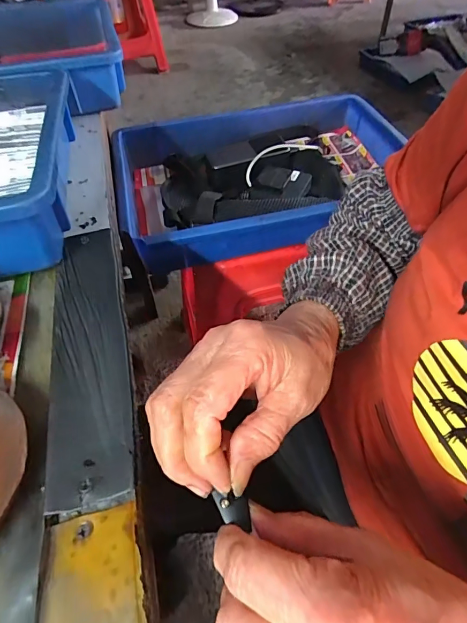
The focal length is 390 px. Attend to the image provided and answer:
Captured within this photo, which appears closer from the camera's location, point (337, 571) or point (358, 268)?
point (337, 571)

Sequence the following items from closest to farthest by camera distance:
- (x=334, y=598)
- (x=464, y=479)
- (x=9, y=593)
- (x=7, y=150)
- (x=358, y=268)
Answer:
1. (x=334, y=598)
2. (x=9, y=593)
3. (x=464, y=479)
4. (x=358, y=268)
5. (x=7, y=150)

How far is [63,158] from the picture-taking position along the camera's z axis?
439mm

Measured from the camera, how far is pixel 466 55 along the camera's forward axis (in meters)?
1.995

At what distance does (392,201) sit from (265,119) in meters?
0.412

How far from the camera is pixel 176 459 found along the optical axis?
0.637 feet

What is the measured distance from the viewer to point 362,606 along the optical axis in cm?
13.1

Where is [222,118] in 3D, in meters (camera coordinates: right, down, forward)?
(-0.019, -0.328, 0.639)

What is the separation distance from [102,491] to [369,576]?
14.4 centimetres

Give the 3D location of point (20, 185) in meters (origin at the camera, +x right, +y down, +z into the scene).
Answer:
(-0.221, -0.132, 0.400)

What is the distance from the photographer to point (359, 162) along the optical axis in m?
0.652

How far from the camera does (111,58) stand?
464 mm

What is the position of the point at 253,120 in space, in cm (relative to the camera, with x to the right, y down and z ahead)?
(3.5, -33.2, 65.4)

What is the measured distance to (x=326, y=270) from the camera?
0.295 m

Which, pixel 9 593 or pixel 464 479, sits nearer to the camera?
pixel 9 593

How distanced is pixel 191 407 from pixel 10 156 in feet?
1.260

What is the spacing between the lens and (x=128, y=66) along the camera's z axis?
2.325m

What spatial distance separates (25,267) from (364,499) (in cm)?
31.9

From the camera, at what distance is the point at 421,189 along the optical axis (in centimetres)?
27.3

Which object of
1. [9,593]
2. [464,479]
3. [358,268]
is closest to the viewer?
[9,593]

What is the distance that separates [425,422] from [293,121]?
1.925 ft

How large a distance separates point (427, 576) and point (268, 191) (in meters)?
0.472

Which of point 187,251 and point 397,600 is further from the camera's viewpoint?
point 187,251
